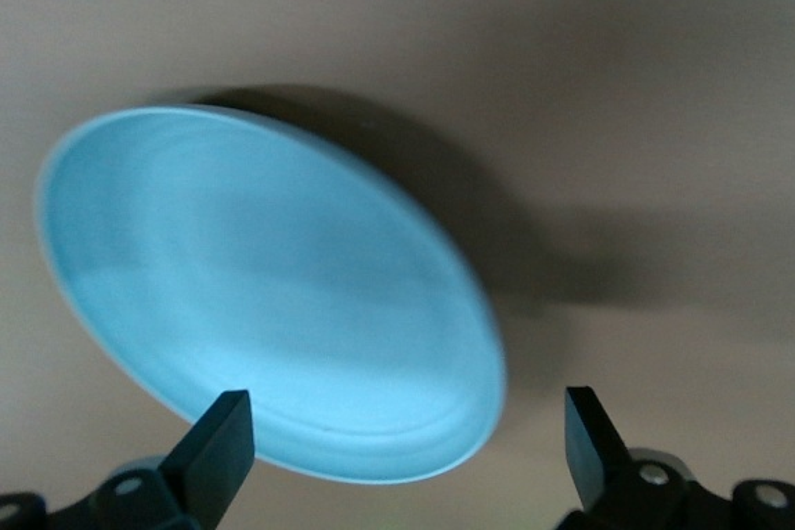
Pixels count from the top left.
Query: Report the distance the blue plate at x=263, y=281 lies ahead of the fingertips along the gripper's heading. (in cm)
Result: 6.4 cm
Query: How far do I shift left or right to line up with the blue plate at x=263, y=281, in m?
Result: left: 0.065 m
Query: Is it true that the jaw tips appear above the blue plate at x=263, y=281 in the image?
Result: no
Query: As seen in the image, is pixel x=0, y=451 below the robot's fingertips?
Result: yes
